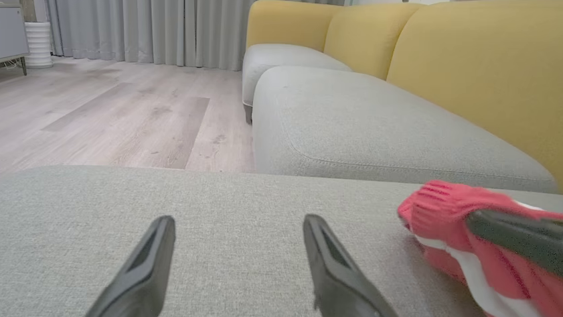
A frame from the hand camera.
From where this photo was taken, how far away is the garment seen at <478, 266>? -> 20.5 cm
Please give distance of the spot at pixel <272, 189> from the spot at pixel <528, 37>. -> 87.6 cm
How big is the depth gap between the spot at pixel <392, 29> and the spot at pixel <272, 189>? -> 126.7 cm
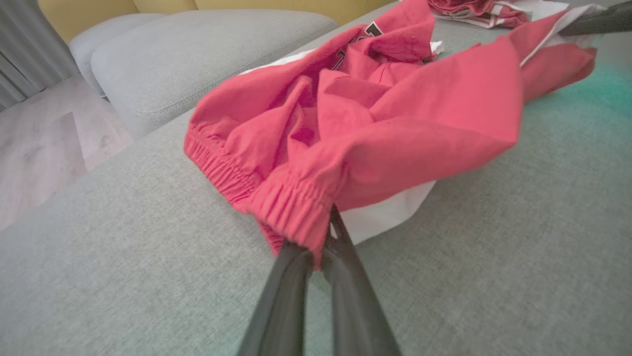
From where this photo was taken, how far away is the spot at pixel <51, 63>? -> 222.8 cm
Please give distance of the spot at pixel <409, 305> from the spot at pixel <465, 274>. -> 3.3 cm
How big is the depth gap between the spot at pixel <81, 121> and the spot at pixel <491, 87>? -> 127.6 cm
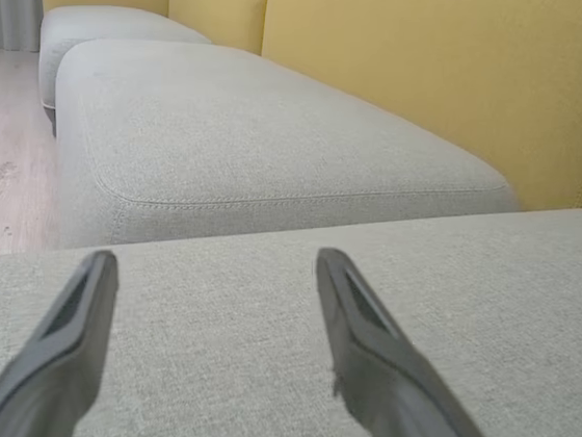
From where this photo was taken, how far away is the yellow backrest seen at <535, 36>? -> 73.6 cm
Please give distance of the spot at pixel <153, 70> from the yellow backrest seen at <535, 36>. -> 62.0 cm
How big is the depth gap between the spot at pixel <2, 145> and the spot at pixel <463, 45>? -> 63.5 cm
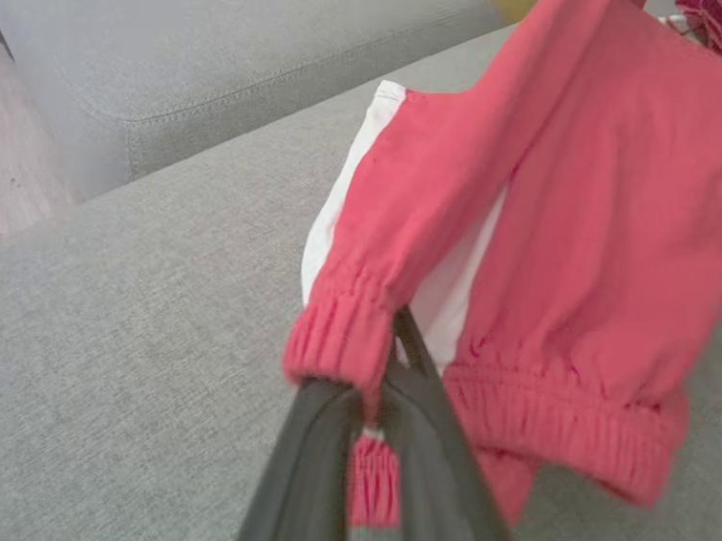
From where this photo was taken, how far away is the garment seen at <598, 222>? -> 15.1 cm
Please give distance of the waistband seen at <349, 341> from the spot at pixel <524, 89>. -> 11.8 cm
